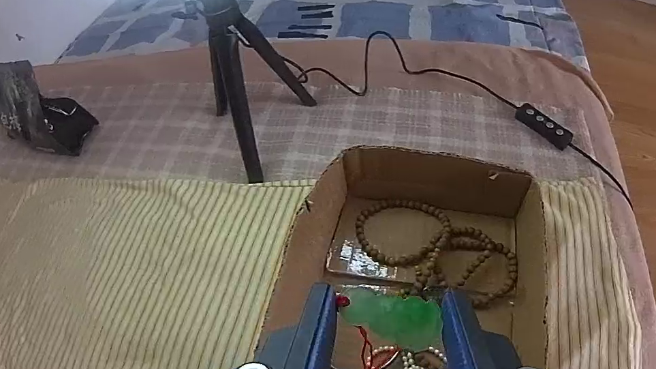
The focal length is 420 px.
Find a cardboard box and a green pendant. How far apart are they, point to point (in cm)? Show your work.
Cardboard box: at (499, 200), depth ≈ 34.7 cm
Green pendant: at (408, 323), depth ≈ 12.2 cm
Gap in the image plane ≈ 9.6 cm
Depth gap = 34.7 - 12.2 = 22.5 cm
Distance = √(gap in the image plane² + depth gap²) = √(9.6² + 22.5²) = 24.5 cm
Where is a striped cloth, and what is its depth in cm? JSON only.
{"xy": [94, 289], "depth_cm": 32.7}
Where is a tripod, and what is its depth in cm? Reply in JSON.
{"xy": [223, 58], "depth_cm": 34.8}
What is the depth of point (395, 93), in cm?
48.3
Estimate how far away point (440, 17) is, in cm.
62.3
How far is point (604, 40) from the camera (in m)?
1.168
